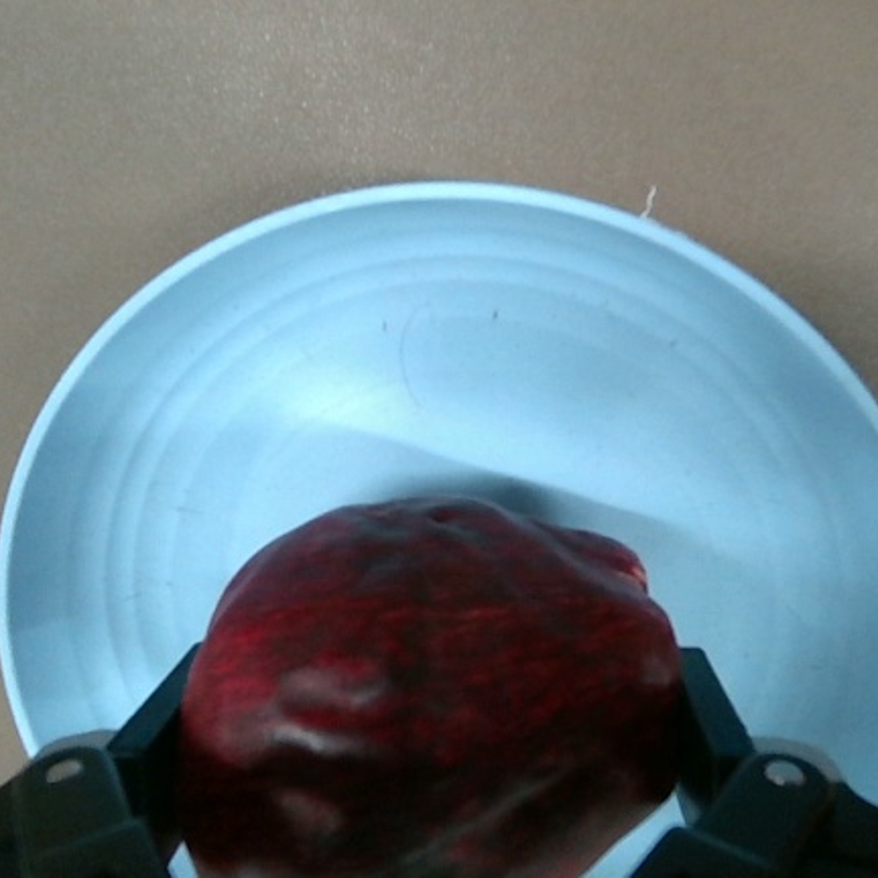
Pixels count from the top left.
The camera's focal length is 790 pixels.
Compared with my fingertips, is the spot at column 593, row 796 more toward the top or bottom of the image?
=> The spot at column 593, row 796 is closer to the bottom edge than the fingertips.
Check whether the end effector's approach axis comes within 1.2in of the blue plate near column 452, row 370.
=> no
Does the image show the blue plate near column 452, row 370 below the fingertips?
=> No.
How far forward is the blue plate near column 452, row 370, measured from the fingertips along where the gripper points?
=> 13mm in the pointing direction.
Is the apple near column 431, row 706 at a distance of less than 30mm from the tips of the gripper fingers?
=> no
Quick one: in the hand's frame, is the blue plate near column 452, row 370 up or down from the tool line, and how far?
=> Move the gripper 67mm up.
